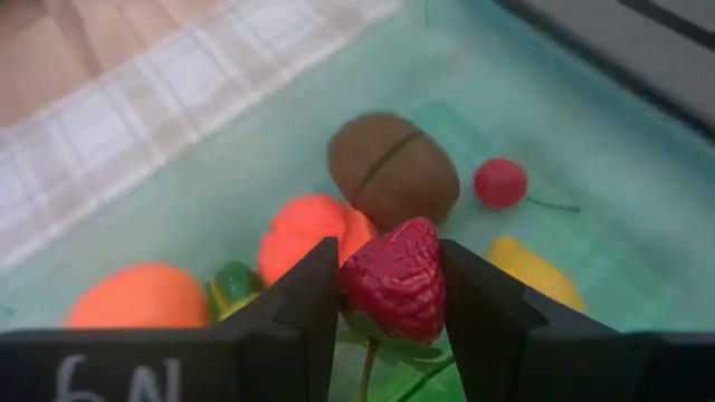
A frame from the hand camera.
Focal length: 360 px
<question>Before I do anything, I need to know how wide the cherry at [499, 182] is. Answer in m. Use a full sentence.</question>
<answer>The width across the cherry at [499, 182] works out to 0.025 m.</answer>
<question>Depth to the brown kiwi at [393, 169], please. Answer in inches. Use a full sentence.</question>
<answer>The distance from the camera to the brown kiwi at [393, 169] is 6.1 in.</answer>
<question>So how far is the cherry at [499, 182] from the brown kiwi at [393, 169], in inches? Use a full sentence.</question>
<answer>A string stretched from the cherry at [499, 182] to the brown kiwi at [393, 169] would measure 2.3 in.</answer>
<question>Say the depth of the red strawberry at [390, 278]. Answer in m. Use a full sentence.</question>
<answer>The z-distance from the camera to the red strawberry at [390, 278] is 0.095 m.</answer>
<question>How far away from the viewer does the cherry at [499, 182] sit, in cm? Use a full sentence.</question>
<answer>The cherry at [499, 182] appears at a camera distance of 17.5 cm.</answer>
